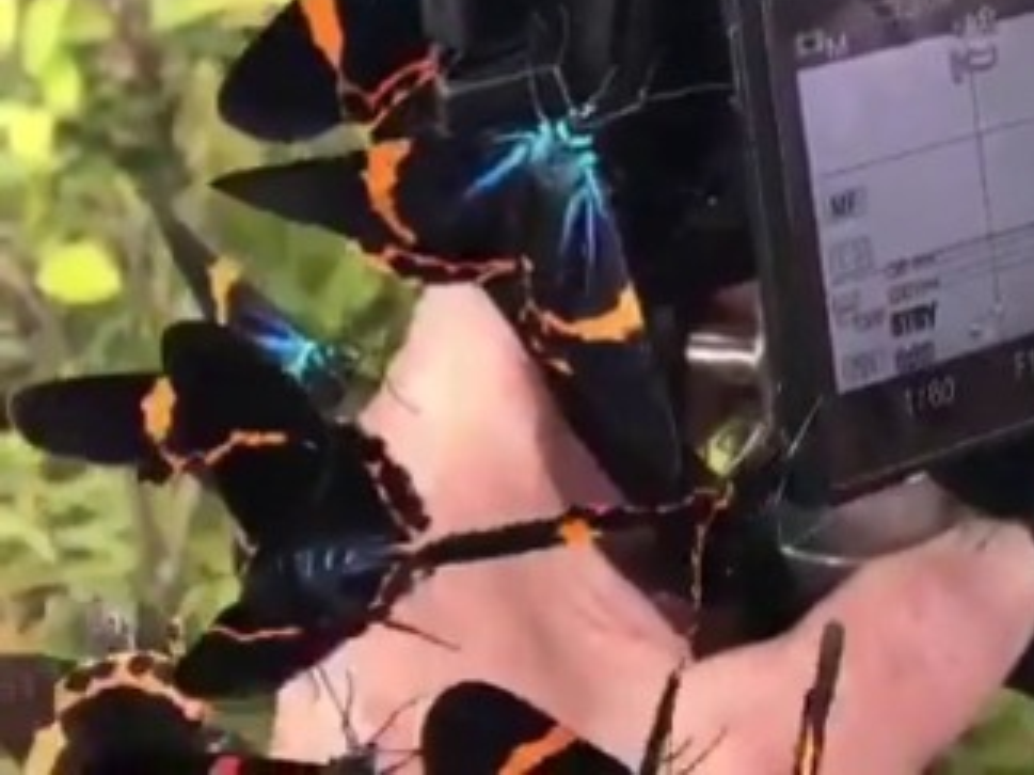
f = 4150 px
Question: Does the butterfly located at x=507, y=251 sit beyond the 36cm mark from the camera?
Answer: yes

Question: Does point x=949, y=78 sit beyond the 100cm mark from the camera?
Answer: no

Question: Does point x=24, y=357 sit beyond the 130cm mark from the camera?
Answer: no

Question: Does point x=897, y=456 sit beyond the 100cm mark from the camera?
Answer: no

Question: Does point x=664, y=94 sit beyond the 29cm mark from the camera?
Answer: yes

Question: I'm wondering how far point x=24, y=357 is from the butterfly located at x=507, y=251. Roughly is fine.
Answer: around 24cm

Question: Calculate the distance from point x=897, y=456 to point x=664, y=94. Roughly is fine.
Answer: around 5cm

